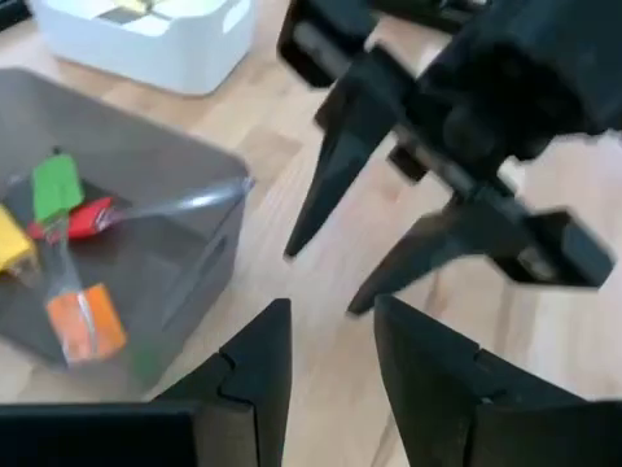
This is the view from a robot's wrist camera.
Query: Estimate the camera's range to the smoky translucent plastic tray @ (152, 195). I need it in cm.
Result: approximately 30.3 centimeters
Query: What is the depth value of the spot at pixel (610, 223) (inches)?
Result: approximately 14.3 inches
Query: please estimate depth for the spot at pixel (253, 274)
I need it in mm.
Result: approximately 281 millimeters
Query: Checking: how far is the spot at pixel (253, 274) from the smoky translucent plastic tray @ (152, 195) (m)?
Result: approximately 0.098 meters
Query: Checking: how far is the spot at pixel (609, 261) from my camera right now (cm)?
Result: approximately 18.3 centimeters
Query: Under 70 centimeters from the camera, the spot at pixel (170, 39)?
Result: yes
